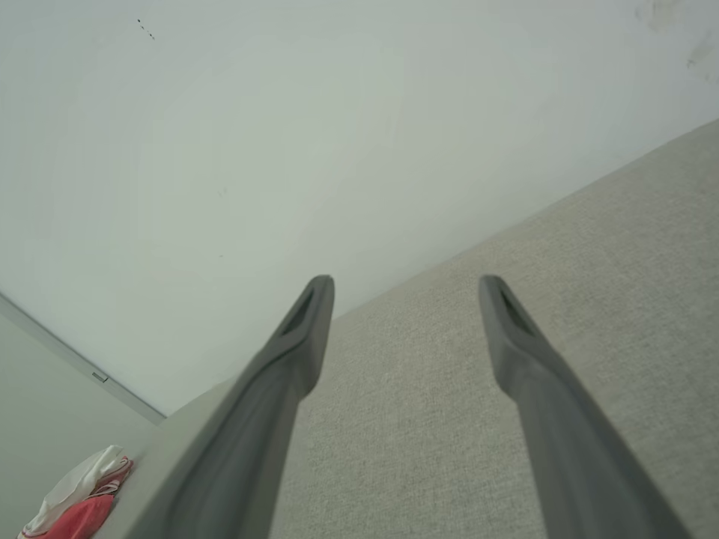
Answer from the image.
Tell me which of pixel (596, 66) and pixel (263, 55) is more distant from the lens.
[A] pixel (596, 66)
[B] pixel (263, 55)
[B] pixel (263, 55)
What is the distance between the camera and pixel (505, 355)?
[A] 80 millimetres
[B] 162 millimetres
[A] 80 millimetres
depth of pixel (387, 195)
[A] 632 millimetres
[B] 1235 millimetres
[A] 632 millimetres
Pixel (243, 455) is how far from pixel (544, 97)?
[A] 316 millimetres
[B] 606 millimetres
[B] 606 millimetres
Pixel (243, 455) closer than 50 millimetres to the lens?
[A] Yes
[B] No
[B] No
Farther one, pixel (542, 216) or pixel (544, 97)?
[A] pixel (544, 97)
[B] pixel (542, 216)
[A] pixel (544, 97)
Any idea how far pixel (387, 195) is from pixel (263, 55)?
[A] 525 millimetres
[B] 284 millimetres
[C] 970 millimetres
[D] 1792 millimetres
[B] 284 millimetres
